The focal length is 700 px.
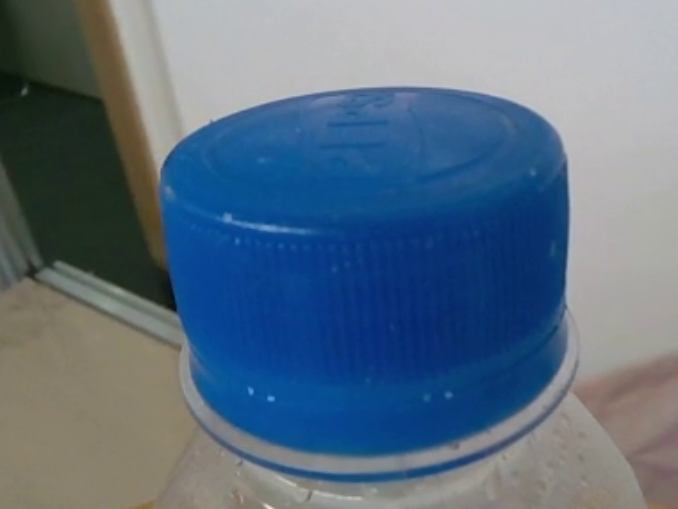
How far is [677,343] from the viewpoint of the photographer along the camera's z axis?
20.56 inches

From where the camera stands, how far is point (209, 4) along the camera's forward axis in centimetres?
65.6

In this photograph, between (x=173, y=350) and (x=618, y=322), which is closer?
(x=618, y=322)

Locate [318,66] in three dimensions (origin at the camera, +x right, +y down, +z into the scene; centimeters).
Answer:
(-1.7, -16.1, 61.1)

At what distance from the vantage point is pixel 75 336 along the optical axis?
0.856m

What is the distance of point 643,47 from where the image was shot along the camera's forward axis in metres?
0.429

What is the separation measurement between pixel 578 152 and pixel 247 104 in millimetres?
337

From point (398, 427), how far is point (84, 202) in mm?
2883

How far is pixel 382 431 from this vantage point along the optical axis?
6.5 centimetres

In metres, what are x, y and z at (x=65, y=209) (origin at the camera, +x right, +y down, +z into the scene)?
(-1.027, -0.167, 2.744)

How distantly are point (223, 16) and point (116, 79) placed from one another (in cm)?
20.1

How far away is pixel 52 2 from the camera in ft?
10.965

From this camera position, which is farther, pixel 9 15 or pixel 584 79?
pixel 9 15

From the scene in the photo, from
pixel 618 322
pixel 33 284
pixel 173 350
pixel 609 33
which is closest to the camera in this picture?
pixel 609 33

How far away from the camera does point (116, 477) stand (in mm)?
673

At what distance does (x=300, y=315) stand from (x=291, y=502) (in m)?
0.020

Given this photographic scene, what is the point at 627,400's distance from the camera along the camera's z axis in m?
0.299

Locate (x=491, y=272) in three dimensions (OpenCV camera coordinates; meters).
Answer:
(0.014, 0.002, 0.062)

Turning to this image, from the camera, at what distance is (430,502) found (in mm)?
68

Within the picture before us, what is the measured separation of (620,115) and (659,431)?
0.235 meters

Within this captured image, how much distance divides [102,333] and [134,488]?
247mm

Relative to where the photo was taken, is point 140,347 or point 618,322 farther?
point 140,347

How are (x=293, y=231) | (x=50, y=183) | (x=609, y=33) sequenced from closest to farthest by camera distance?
(x=293, y=231)
(x=609, y=33)
(x=50, y=183)
